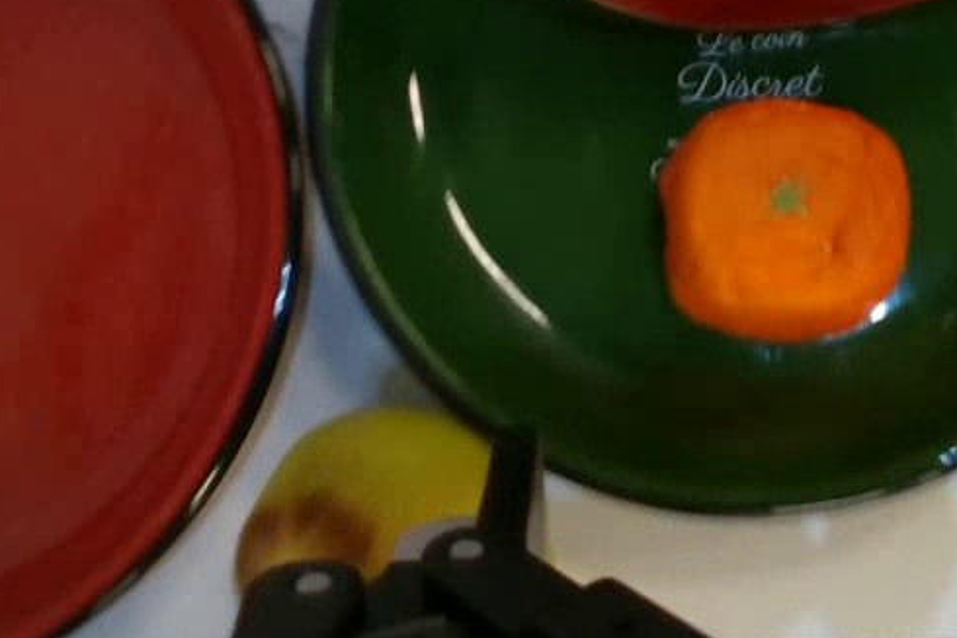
check: width of the orange near column 786, row 219 < 8 cm? Format: JSON
=> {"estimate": true}
Depth-wise, the orange near column 786, row 219 or the green plate near column 465, row 137: which comes first? Format: JSON
=> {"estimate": "orange"}
